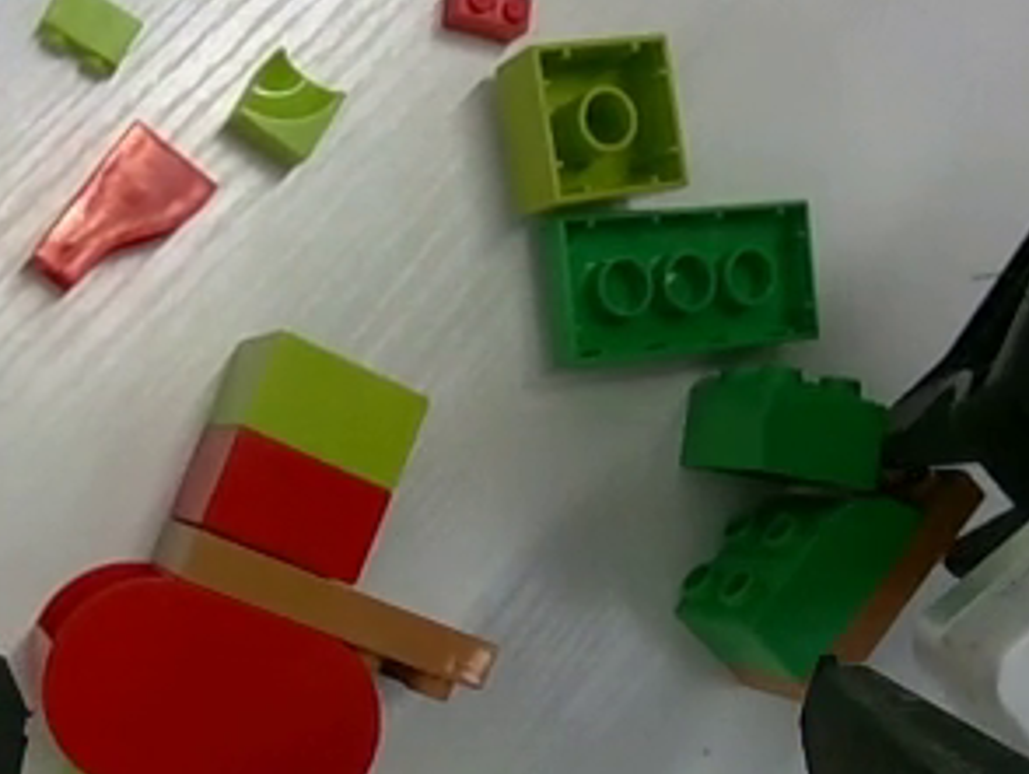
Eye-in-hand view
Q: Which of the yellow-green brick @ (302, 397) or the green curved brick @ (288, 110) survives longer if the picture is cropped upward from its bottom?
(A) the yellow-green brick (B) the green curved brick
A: B
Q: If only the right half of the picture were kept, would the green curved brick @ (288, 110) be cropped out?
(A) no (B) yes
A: B
